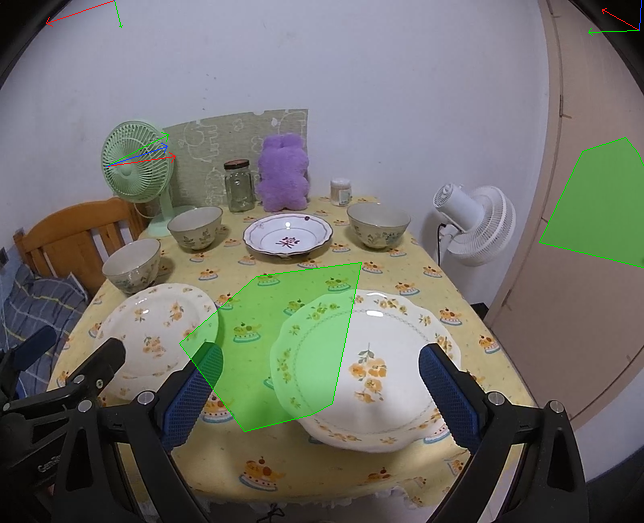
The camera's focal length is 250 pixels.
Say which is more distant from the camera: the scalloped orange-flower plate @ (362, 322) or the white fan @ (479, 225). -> The white fan.
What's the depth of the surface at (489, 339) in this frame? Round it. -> About 30 cm.
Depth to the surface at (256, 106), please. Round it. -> About 57 cm.
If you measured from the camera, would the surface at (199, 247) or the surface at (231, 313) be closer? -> The surface at (231, 313).
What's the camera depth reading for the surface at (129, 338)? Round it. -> About 28 cm.
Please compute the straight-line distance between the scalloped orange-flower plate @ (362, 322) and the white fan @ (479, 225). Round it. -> About 59 cm.
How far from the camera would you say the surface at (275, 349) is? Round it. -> About 26 cm.
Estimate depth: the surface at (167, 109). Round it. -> About 51 cm.
